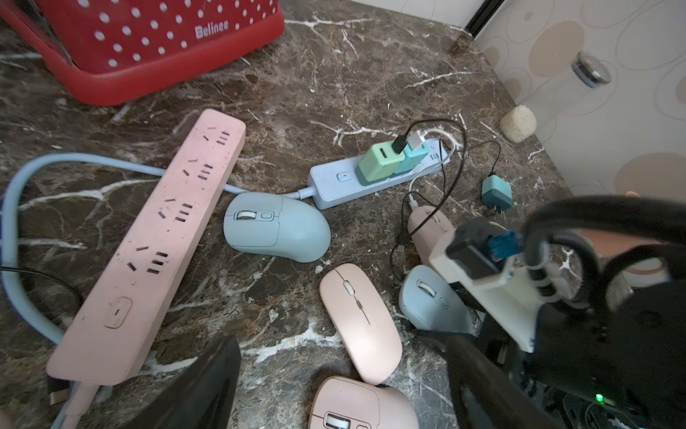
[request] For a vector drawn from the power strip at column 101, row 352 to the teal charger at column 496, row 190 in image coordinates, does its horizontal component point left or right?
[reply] right
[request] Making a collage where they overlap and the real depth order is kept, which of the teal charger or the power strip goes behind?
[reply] the teal charger
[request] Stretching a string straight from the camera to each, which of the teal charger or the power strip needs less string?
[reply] the power strip
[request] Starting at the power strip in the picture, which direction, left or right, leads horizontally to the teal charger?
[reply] right
